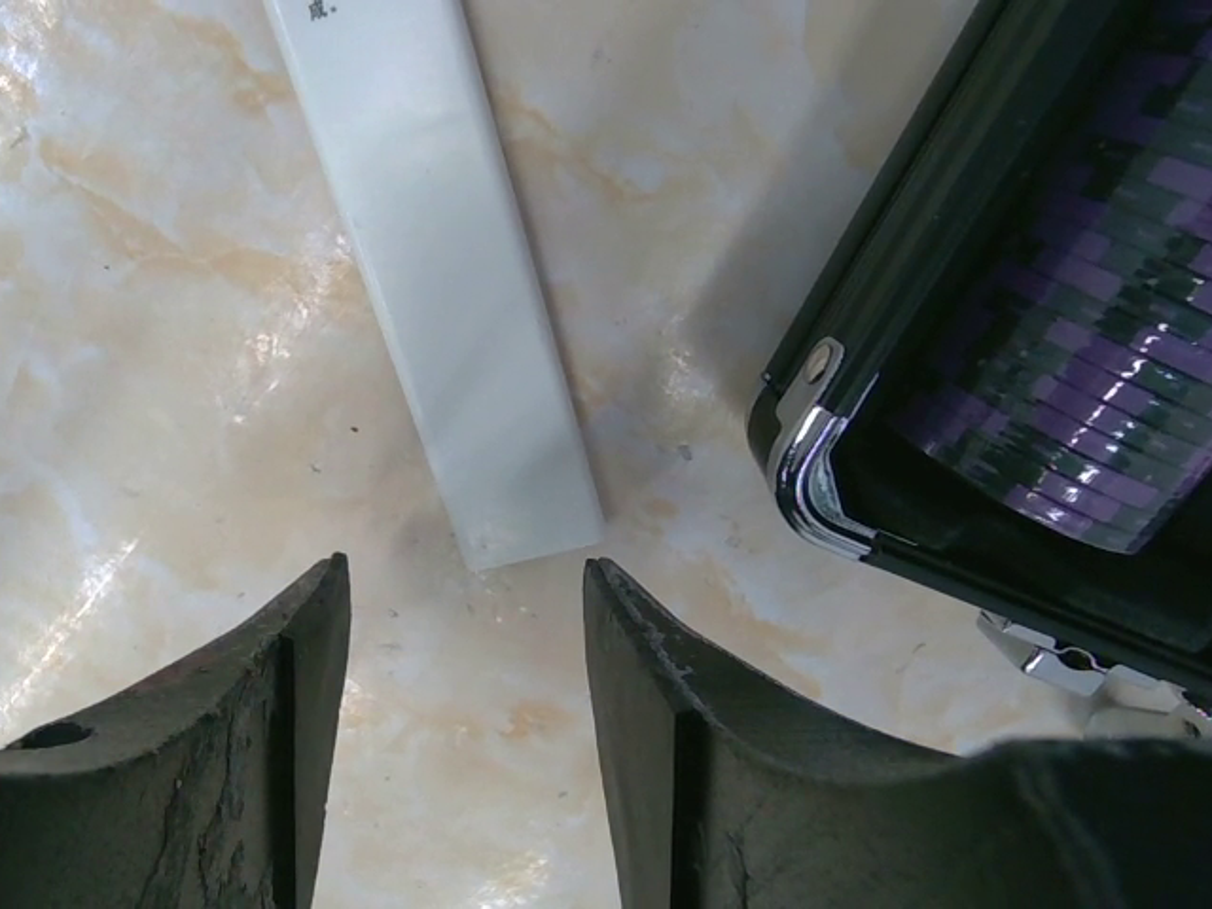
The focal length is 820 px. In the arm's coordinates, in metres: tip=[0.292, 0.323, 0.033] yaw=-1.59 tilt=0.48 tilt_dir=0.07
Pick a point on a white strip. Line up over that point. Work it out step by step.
White strip: pixel (377, 52)
Spot straight below the gripper: (470, 531)
Error right in the image ≈ -0.014 m
Error up in the image ≈ 0.087 m
Image right, in the arm's axes = (cos(yaw), sin(yaw)) = (cos(-1.59), sin(-1.59)) = (-0.019, -1.000)
Image up, in the arm's axes = (-sin(yaw), cos(yaw)) = (1.000, -0.019)
Move = error right × image right + error up × image up = -0.014 × (-0.019, -1.000) + 0.087 × (1.000, -0.019) = (0.087, 0.012) m
Target = tip + move = (0.292, 0.323) + (0.087, 0.012) = (0.379, 0.335) m
Length of the move = √(0.087² + 0.012²) = 0.088 m
Already lined up (within 0.02 m)? 0.088 ≥ 0.02, so no
